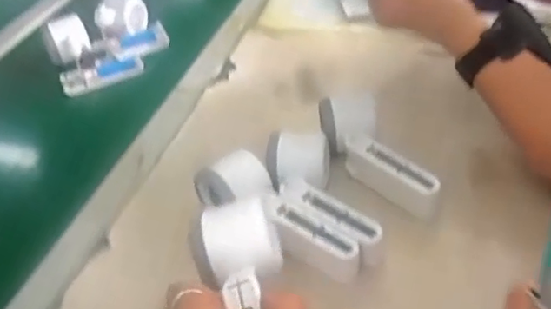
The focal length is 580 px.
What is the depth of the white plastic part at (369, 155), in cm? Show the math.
Opposite edges: (330, 97), (427, 220)
Real span ≈ 15.0 cm
Apparent span = √((427 − 330)² + (220 − 97)²) = 157 px
Distance = focal length × real span / apparent span = 580 × 15.0 / 157 = 55.4 cm
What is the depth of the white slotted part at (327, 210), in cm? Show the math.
Opposite edges: (287, 179), (381, 258)
Real span ≈ 10.6 cm
Apparent span = √((381 − 287)² + (258 − 179)²) = 123 px
Distance = focal length × real span / apparent span = 580 × 10.6 / 123 = 50.0 cm
